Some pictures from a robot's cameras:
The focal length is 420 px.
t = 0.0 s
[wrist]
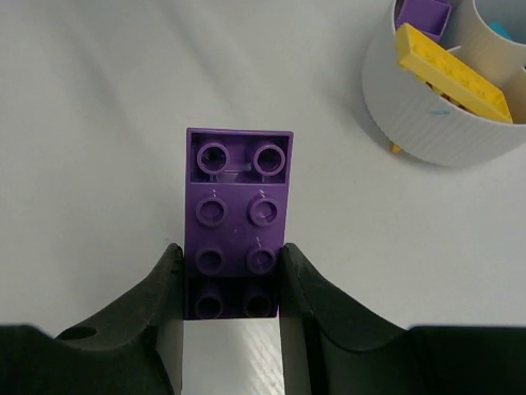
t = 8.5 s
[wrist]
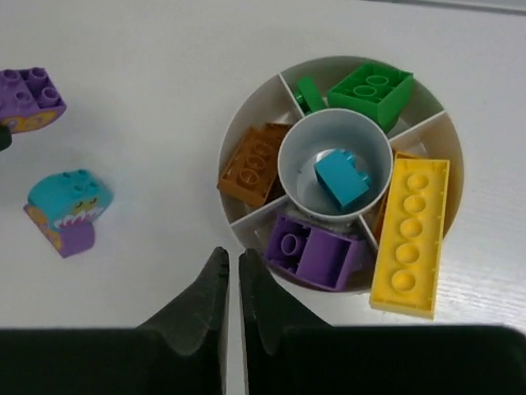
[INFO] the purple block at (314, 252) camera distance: 24 cm
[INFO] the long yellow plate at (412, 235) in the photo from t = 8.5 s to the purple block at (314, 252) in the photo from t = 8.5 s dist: 5 cm
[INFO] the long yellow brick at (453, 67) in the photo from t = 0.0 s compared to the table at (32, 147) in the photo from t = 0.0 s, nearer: The long yellow brick
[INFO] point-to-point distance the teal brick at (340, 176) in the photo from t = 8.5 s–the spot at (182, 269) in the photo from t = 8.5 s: 17 cm
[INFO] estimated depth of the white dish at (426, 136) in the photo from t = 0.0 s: 31 cm
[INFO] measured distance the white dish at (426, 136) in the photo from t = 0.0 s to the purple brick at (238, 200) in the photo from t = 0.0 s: 23 cm
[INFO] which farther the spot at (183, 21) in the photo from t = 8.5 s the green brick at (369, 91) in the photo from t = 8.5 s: The spot at (183, 21) in the photo from t = 8.5 s
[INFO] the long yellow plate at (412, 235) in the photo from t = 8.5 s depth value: 23 cm
